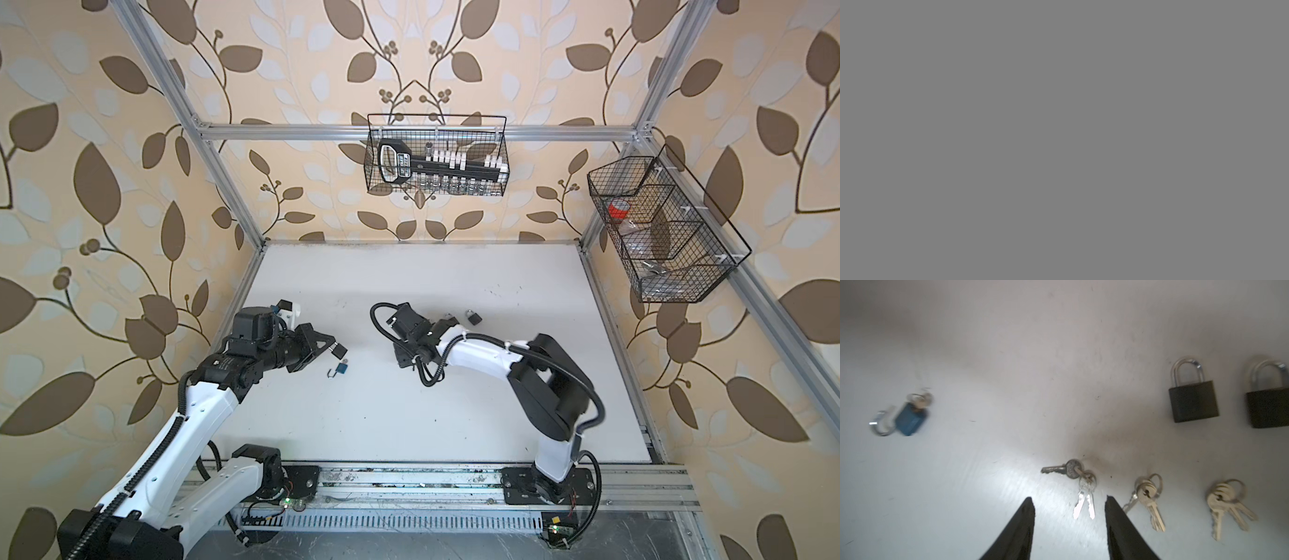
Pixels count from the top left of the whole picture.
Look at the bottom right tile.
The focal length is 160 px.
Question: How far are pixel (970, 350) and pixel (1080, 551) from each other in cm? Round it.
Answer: approximately 22 cm

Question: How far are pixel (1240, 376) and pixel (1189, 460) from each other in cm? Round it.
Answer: approximately 8 cm

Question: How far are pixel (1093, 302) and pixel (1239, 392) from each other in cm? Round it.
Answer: approximately 15 cm

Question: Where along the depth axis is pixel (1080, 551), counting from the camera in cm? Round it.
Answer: approximately 15 cm

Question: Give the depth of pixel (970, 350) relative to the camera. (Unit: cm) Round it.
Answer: approximately 17 cm

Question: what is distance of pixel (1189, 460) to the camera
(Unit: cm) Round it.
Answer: approximately 14 cm

